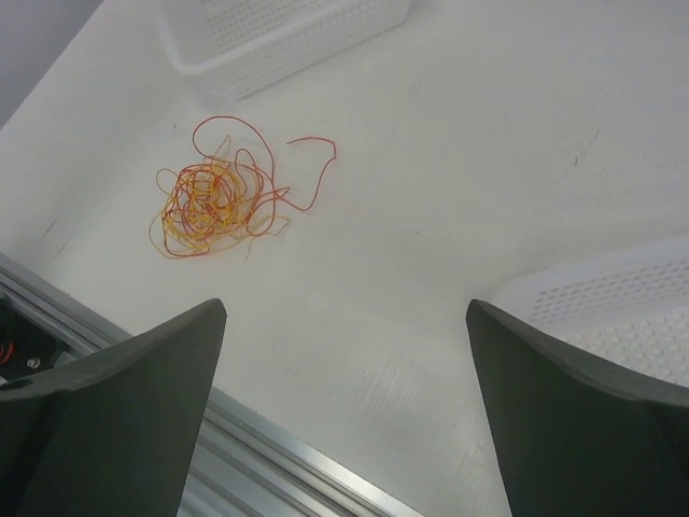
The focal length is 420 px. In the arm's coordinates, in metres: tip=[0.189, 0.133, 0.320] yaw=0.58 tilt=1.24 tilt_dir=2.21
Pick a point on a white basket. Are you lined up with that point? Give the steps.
White basket: at (618, 306)
Spot straight below the gripper: (399, 377)
Offset right in the image ≈ 0.221 m
Offset up in the image ≈ 0.062 m
Image right, in the arm's axes = (cos(yaw), sin(yaw)) = (cos(0.58), sin(0.58)) = (0.836, 0.548)
Image up, in the arm's axes = (-sin(yaw), cos(yaw)) = (-0.548, 0.836)
Move = offset right × image right + offset up × image up = 0.221 × (0.836, 0.548) + 0.062 × (-0.548, 0.836) = (0.151, 0.173) m
New position = tip + move = (0.189, 0.133) + (0.151, 0.173) = (0.340, 0.306) m
Length of the move = √(0.151² + 0.173²) = 0.230 m
Lined up (within 0.02 m)? 0.230 ≥ 0.02, so no
